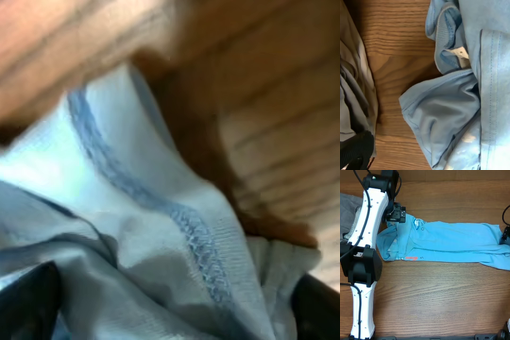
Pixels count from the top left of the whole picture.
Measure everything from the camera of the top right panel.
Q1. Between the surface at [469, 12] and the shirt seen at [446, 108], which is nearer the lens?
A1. Should be the surface at [469, 12].

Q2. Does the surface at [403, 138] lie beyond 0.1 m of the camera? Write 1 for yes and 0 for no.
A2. 1

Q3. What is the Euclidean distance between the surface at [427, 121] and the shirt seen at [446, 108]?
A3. Just about 0.031 m.

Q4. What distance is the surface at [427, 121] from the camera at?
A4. 0.197 m, roughly.

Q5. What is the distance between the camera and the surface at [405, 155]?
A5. 0.253 m, roughly.

